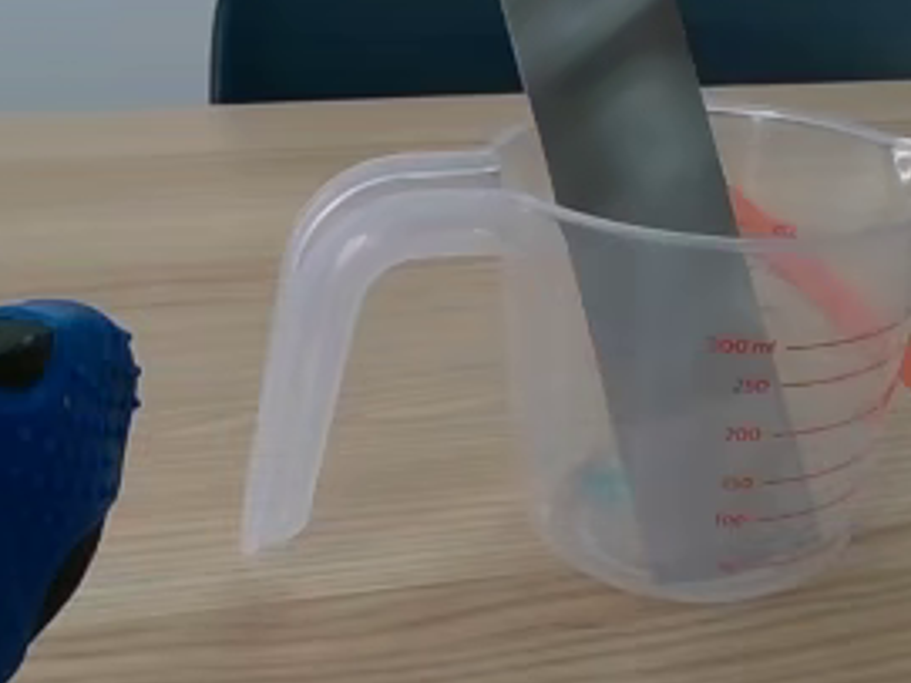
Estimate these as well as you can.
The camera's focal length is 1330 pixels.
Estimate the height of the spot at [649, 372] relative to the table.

60 mm

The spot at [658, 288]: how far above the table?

78 mm

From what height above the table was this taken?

166 mm

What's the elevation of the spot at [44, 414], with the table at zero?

118 mm

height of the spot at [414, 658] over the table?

0 mm

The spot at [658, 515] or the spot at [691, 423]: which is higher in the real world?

the spot at [691, 423]

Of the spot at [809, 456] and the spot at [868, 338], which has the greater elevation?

the spot at [868, 338]

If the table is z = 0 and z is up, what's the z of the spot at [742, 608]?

0 mm

